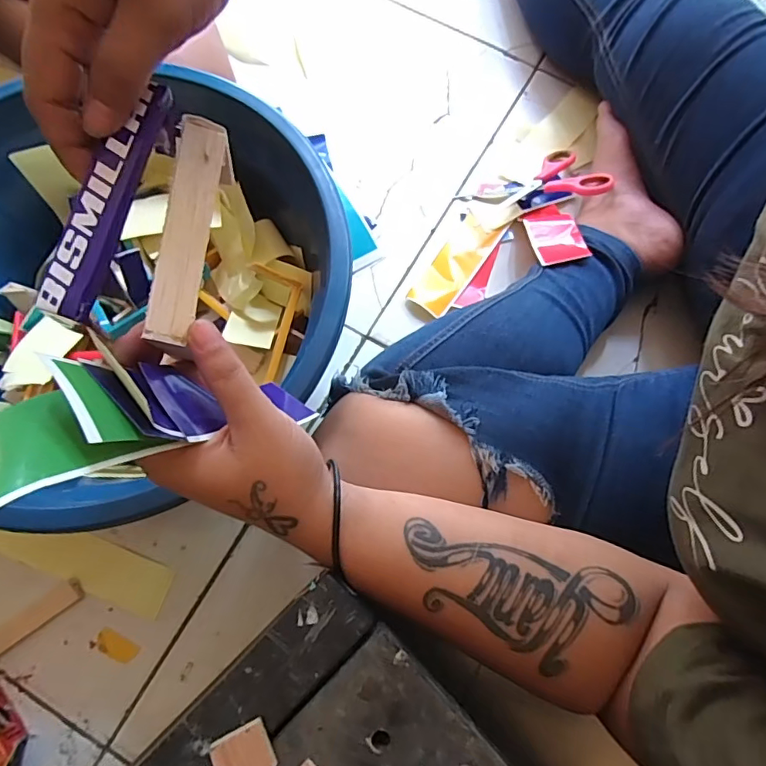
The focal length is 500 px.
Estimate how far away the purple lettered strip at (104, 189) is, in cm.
20.4
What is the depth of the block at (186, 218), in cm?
22.5
